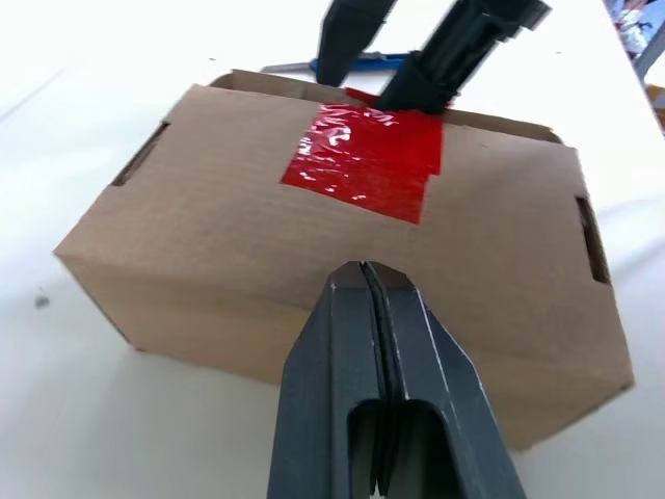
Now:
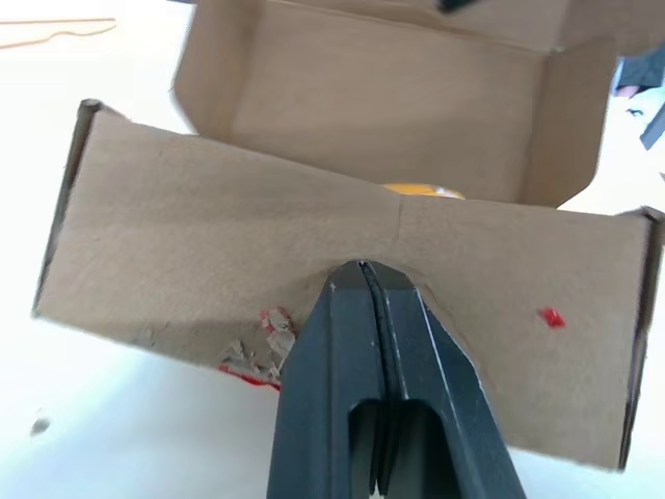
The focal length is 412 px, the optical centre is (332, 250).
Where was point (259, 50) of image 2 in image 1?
out of view
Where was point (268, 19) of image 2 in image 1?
out of view
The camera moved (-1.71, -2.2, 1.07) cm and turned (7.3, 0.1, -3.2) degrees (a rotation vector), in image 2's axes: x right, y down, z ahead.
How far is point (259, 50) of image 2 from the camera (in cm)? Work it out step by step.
In image 1: out of view, so can't triangulate
Depth ≈ 28.0 cm
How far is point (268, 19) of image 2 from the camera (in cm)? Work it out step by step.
In image 1: out of view, so can't triangulate
Depth ≈ 26.5 cm
